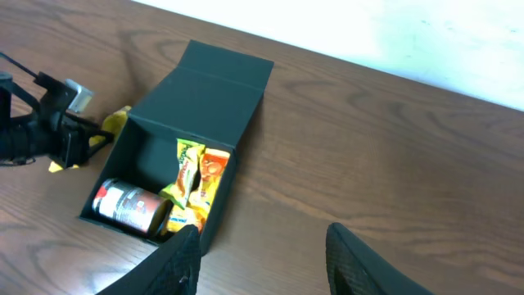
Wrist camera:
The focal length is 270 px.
Would you need to subtract from the yellow-orange packet at pixel (x=175, y=192)'s x-coordinate to reach the centre's x?
=> no
Suppose the left side of the image were blacked out. Would the small red cylindrical can at pixel (x=124, y=203) be hidden?
=> yes
